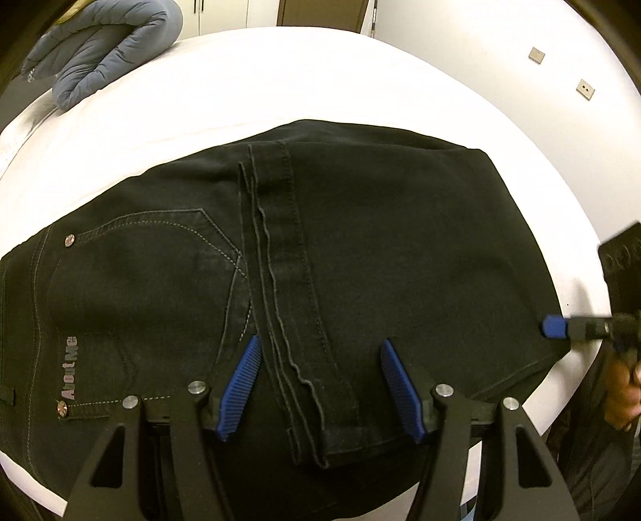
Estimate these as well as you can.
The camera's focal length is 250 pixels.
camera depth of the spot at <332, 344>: 11.2 cm
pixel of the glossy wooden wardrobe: not visible
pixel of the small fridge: no small fridge in this image
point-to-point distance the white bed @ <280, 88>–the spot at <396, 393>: 33.4 cm
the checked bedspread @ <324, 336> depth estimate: not in the image
